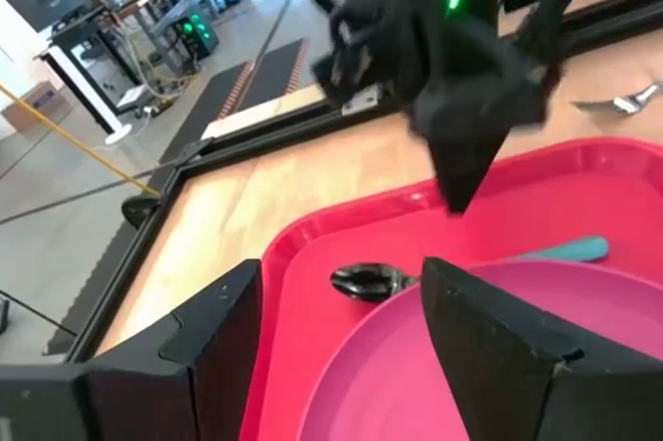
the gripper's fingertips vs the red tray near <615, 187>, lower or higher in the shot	lower
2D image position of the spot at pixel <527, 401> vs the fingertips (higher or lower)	lower
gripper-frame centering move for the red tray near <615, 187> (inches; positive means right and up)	(9.2, -1.5)
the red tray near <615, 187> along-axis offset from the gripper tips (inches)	8.6
